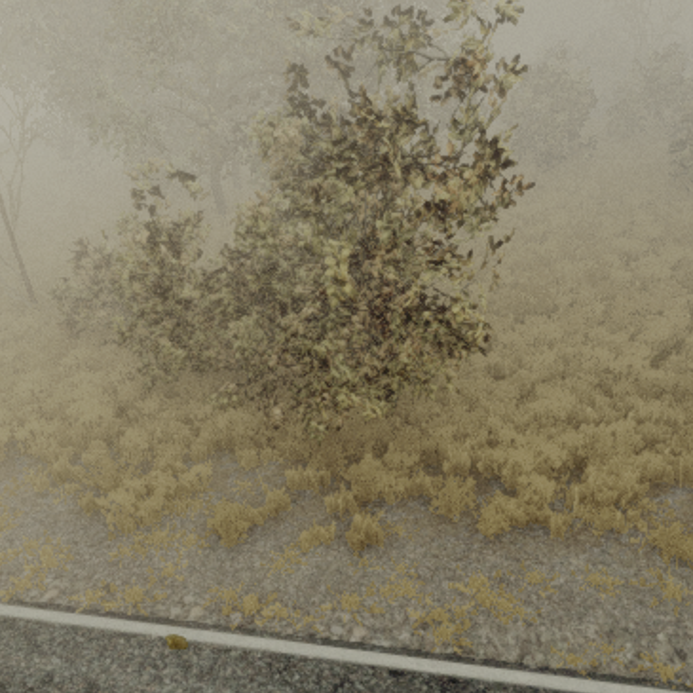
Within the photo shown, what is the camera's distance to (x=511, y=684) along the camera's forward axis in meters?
5.75

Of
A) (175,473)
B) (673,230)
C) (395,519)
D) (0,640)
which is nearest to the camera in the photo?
(0,640)

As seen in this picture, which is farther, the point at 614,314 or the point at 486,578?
the point at 614,314

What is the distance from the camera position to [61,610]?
6.78 m

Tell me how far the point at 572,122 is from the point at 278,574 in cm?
2253

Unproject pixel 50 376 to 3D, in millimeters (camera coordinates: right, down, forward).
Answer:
(-6093, 674, 12123)

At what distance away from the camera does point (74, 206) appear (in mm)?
23891

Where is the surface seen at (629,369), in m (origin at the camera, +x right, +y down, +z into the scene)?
(5.11, 0.53, 11.53)

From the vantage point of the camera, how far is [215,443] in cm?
1007

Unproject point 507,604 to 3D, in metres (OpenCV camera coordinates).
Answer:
(1.88, 3.04, 6.83)

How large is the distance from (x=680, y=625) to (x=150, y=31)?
1593 cm

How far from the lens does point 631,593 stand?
6.96m

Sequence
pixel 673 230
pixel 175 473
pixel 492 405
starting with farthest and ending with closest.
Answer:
pixel 673 230 > pixel 492 405 > pixel 175 473

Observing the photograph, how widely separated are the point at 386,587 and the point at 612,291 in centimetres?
967

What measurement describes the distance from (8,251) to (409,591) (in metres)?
18.8

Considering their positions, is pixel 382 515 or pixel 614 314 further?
pixel 614 314

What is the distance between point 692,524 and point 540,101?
19.7 metres

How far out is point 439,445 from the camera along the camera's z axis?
30.6ft

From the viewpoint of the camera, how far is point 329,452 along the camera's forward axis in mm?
9073

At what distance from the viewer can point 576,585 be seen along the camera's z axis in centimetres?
708

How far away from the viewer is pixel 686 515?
8.11 m

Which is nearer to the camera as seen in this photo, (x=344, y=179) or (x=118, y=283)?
(x=344, y=179)

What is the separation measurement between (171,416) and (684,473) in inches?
322
